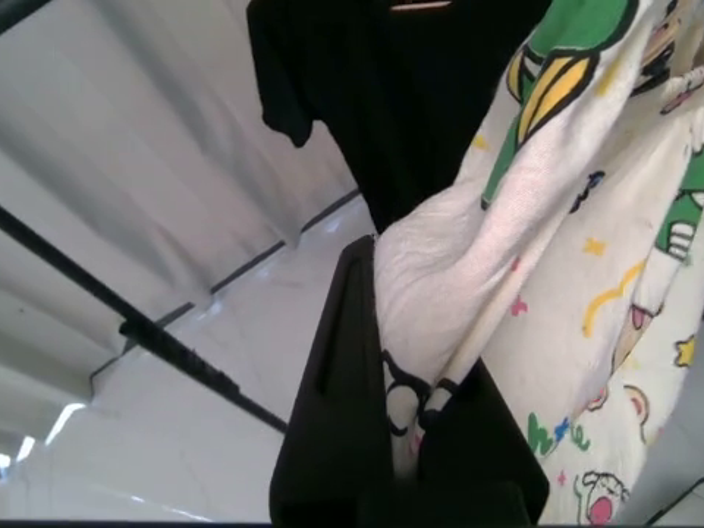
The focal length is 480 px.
(1) From this vantage point, how far off is the surface at x=162, y=448 (feet)? Use a full sentence.
Solution: From the viewpoint of this photo, the surface at x=162, y=448 is 4.7 feet away.
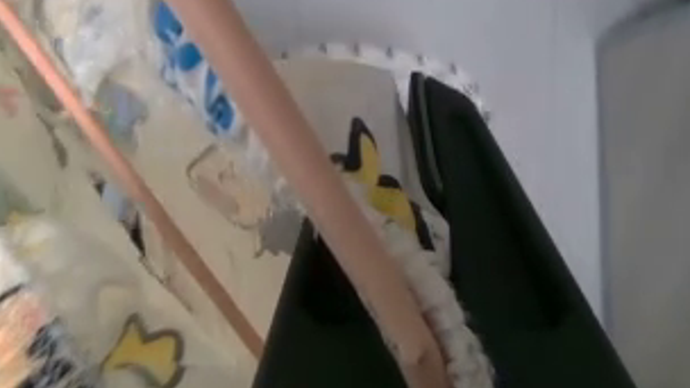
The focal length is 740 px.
(2) From this vantage point, how far off is the surface at x=591, y=5 (feet)? Use a full sentence.
Solution: From the viewpoint of this photo, the surface at x=591, y=5 is 4.8 feet away.
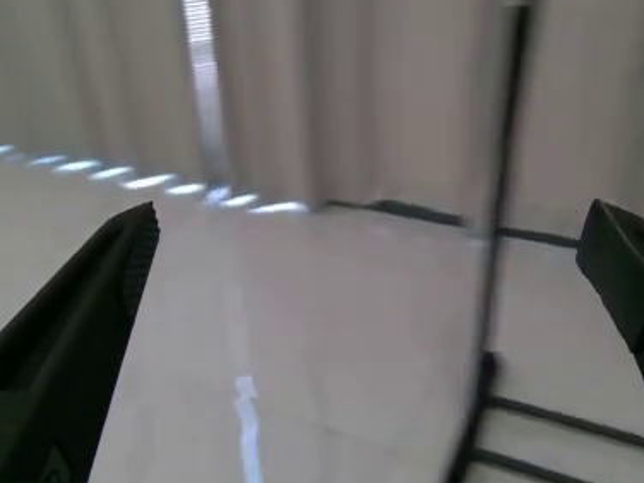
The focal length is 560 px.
(3) From this vantage point, how far off is the surface at x=48, y=338 (feet)? Use a full sentence.
Solution: From the viewpoint of this photo, the surface at x=48, y=338 is 0.5 feet away.
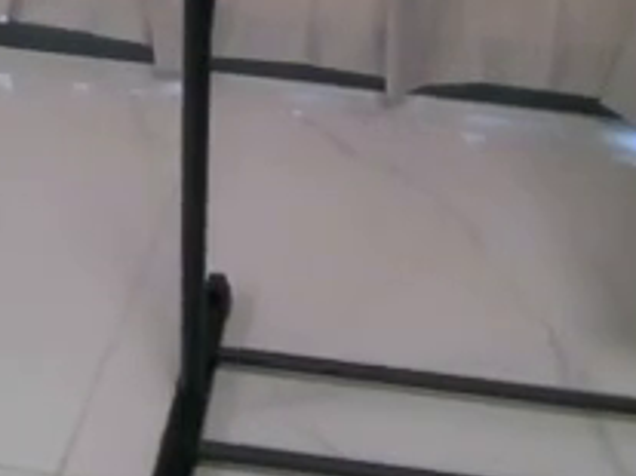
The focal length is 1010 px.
(4) From this vantage point, how far off is the surface at x=530, y=133 (feet)? Use a full sentence.
Solution: From the viewpoint of this photo, the surface at x=530, y=133 is 5.4 feet away.
